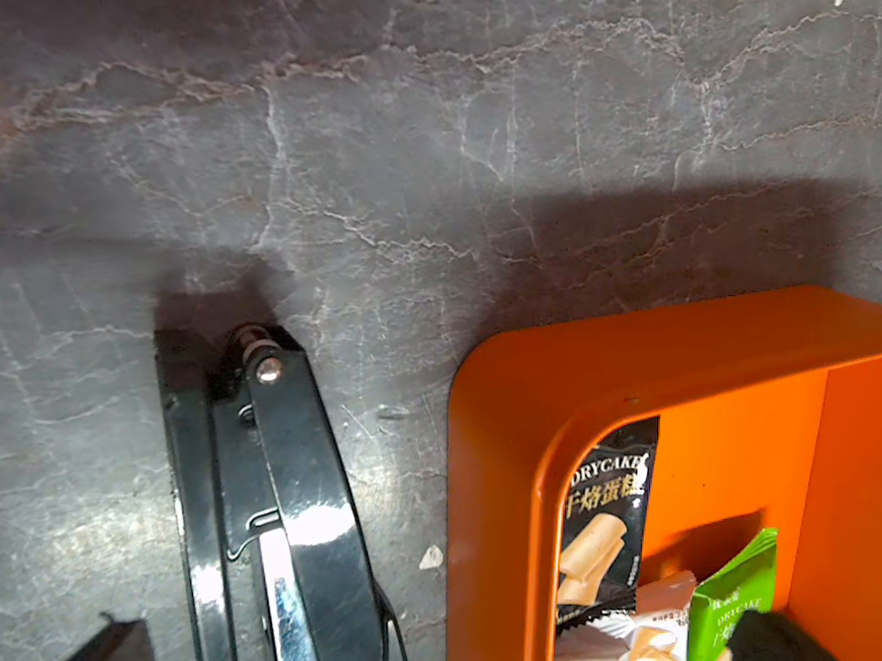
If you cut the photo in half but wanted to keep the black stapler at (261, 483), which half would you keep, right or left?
left
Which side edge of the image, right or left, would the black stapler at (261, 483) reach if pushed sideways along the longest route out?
right
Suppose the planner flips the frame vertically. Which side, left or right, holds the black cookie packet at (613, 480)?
right
